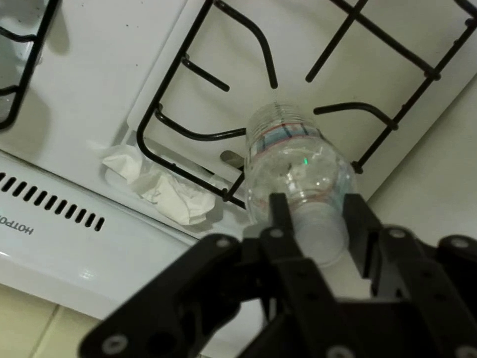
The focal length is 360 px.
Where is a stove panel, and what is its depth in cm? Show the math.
Position in the image: (43, 246)
Endpoints: (14, 287), (61, 180)
Size in pixels = sqrt((61 - 14)**2 + (287 - 180)**2) = 117 px
True size ~ 12.0 cm
Distance = focal length * true size / size in pixels = 360 * 12.0 / 117 = 36.9 cm
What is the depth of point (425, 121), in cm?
41.5
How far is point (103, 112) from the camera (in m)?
0.39
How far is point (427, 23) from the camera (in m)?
0.37
